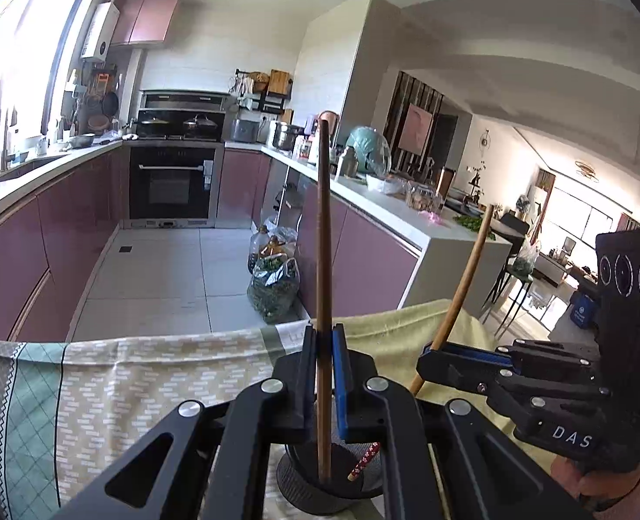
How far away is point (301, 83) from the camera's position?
2223 millimetres

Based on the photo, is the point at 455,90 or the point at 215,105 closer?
the point at 215,105

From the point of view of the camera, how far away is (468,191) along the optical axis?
13.847 feet

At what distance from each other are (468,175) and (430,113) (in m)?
1.449

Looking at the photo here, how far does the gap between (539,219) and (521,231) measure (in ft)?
13.895

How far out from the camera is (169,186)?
1.959 m

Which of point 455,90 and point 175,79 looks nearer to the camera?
point 175,79

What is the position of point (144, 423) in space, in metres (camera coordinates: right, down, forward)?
(-0.173, 0.159, 0.184)

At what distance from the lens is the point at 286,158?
158.4cm

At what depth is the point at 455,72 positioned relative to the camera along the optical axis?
2428 millimetres

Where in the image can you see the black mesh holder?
(303,483)

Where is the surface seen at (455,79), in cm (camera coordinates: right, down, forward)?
(181.1, -244.0, 267.7)

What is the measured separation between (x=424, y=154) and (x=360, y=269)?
336.1 centimetres

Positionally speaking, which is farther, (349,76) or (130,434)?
(349,76)

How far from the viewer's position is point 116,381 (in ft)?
0.673

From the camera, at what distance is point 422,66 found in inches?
96.35

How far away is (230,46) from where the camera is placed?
1935mm

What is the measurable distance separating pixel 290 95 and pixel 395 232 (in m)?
2.375

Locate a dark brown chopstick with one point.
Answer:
(323, 226)
